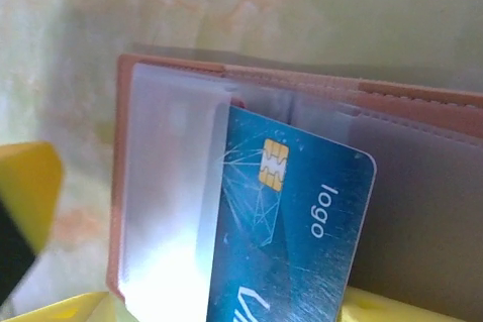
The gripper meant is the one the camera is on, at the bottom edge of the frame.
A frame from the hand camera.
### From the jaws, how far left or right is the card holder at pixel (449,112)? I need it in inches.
Around 1.8 inches to the right.

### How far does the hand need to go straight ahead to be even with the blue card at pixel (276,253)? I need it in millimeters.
Still 8 millimeters.

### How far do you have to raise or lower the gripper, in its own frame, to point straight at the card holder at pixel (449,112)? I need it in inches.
Move the gripper 1.8 inches up.

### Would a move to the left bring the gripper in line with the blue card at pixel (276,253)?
No

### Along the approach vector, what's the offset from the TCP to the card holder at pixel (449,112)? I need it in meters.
0.006 meters from the fingertips.

